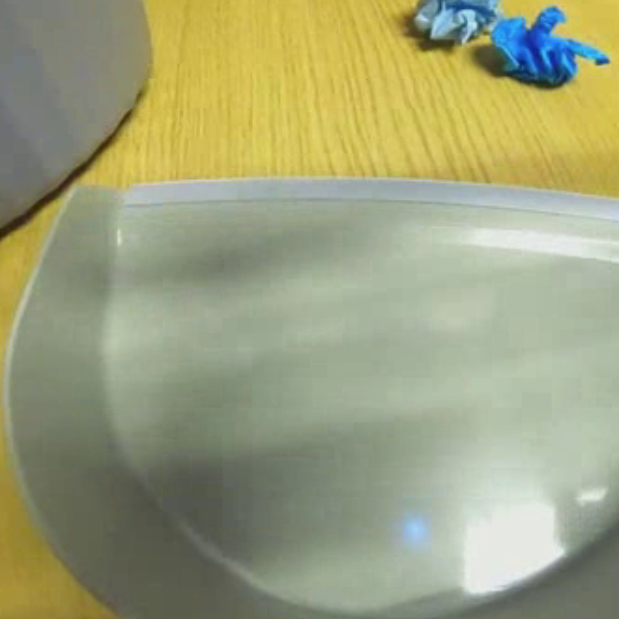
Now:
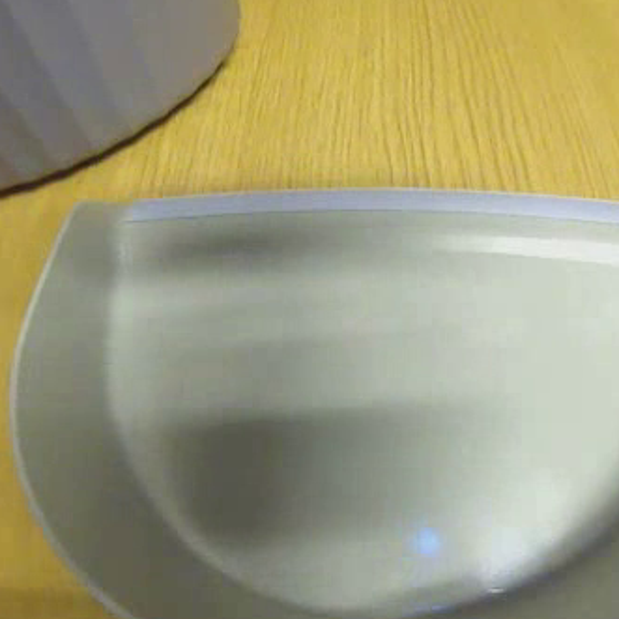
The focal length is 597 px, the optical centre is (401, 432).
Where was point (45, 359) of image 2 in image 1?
moved
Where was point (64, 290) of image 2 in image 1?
moved
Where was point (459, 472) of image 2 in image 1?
moved
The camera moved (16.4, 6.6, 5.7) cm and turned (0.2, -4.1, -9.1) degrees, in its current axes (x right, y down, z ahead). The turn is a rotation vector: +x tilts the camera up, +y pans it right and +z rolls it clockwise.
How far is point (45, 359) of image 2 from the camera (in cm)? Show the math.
Match in image 1: it moved, so can't triangulate
Estimated depth ≈ 13.1 cm
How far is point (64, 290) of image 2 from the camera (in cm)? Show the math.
Match in image 1: it moved, so can't triangulate
Estimated depth ≈ 13.8 cm
